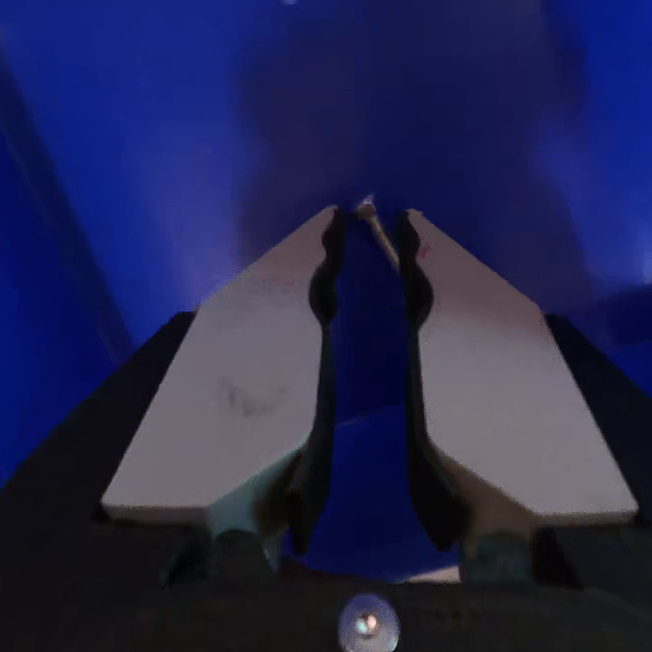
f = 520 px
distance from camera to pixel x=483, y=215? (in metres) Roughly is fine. 0.15 metres
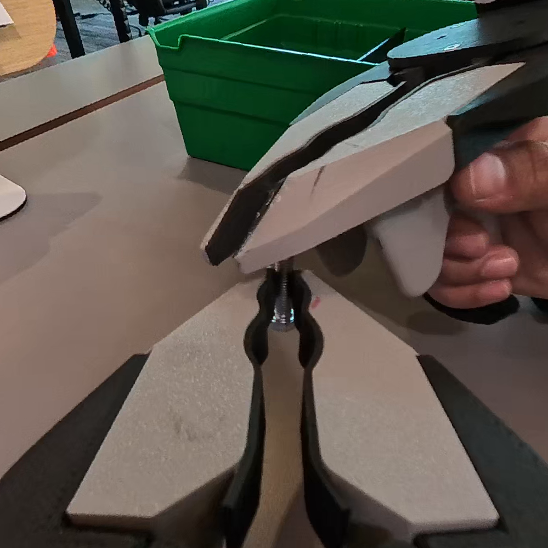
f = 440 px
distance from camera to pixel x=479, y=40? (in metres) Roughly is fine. 0.16 metres
